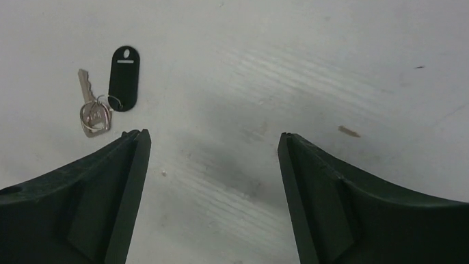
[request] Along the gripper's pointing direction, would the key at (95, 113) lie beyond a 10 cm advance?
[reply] No
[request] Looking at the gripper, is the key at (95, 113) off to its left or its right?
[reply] Left
